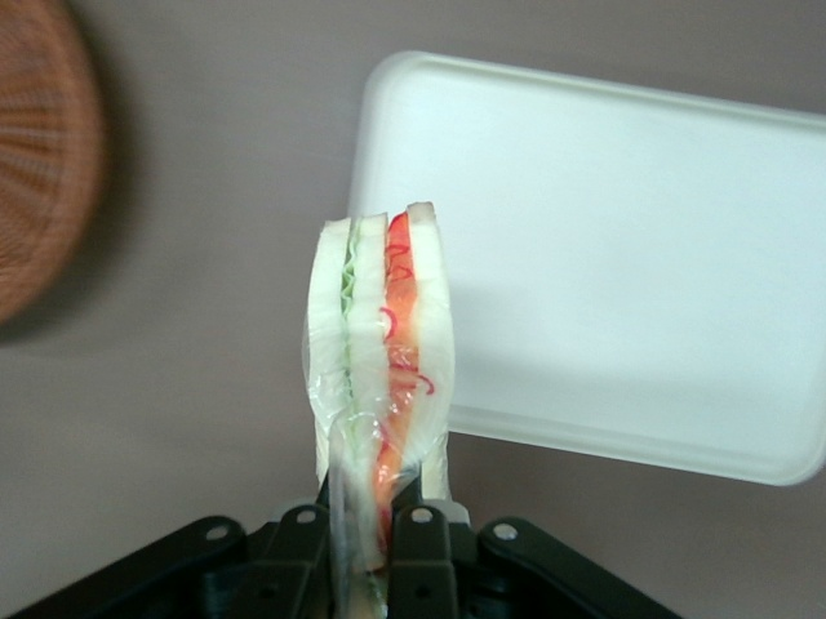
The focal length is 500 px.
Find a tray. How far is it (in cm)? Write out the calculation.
Position in the image: (620, 246)
Opposite edges: (567, 448), (624, 87)
Size in pixels = sqrt((624 - 567)**2 + (448 - 87)**2) = 365 px
Actual size ~ 26.7 cm
Depth = focal length * actual size / size in pixels = 500 * 26.7 / 365 = 36.6 cm
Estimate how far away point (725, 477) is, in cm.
38.4
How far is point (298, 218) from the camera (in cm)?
37.1
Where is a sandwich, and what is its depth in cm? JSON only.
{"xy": [382, 348], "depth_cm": 13.4}
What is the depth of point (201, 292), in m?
0.381
